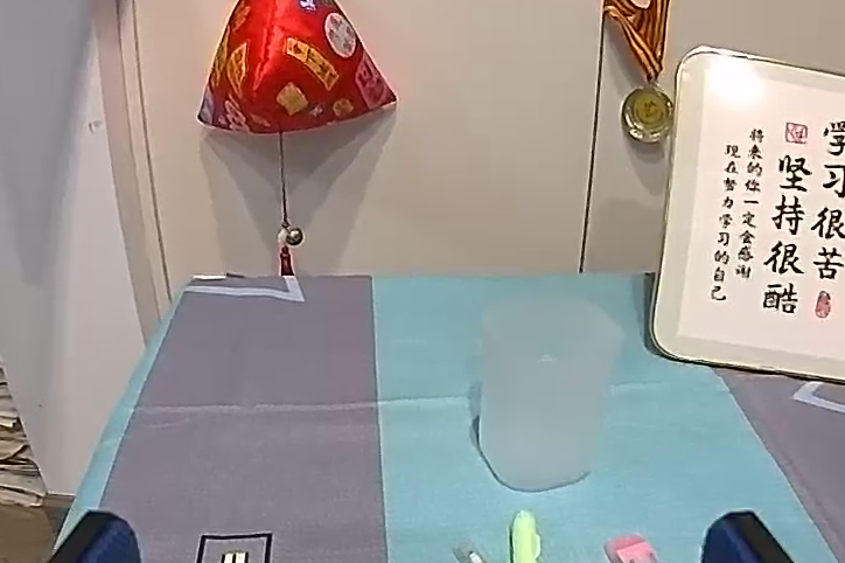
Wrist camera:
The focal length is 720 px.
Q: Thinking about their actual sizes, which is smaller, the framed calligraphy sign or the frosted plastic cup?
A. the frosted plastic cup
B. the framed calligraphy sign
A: A. the frosted plastic cup
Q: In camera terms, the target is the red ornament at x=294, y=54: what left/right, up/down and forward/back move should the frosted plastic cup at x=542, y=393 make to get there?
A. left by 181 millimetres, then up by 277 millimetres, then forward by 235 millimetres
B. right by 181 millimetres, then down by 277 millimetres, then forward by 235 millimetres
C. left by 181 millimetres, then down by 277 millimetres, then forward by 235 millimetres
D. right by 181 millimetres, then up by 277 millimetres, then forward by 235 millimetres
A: A. left by 181 millimetres, then up by 277 millimetres, then forward by 235 millimetres
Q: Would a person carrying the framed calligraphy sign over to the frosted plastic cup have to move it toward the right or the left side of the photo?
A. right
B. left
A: B. left
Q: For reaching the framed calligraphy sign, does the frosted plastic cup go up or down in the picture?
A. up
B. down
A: A. up
